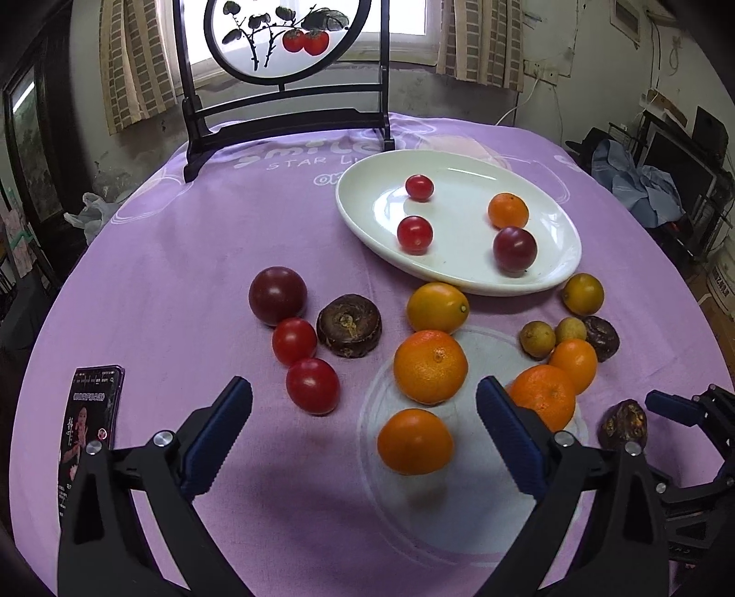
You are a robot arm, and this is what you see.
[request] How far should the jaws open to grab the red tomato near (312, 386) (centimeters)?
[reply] 3.3
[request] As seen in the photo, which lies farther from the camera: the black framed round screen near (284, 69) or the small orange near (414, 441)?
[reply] black framed round screen
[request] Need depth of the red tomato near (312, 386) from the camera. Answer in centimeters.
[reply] 14.3
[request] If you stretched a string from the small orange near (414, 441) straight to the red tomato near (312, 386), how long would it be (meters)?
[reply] 0.060
